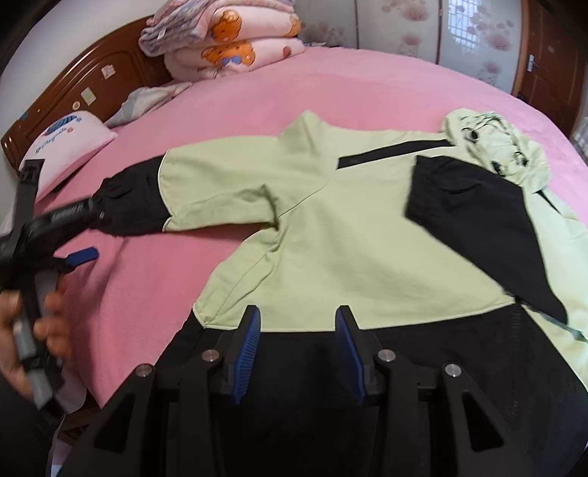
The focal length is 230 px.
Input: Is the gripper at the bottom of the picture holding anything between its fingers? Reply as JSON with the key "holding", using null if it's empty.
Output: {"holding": null}
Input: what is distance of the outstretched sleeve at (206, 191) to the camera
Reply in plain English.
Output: Its depth is about 27.6 cm.
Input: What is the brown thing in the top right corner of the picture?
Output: A wooden door
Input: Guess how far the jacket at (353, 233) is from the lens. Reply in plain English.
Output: I'd estimate 20.2 cm.
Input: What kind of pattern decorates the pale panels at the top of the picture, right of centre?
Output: A floral pattern
